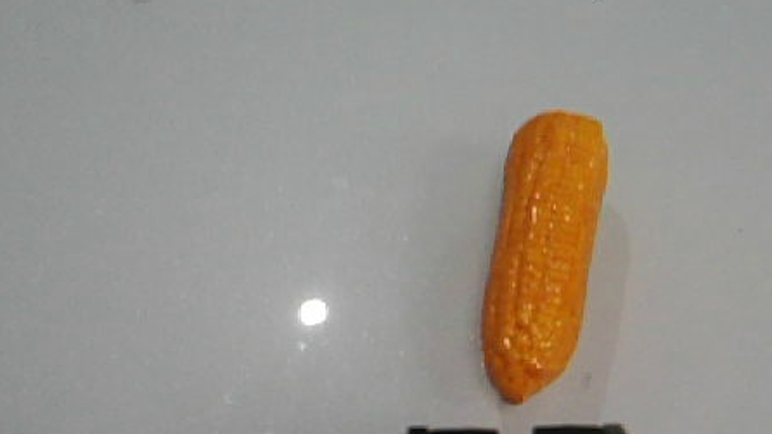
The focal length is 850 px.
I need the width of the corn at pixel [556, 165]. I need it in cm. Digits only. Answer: 3.8
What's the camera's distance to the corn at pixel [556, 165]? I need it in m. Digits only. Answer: 0.346
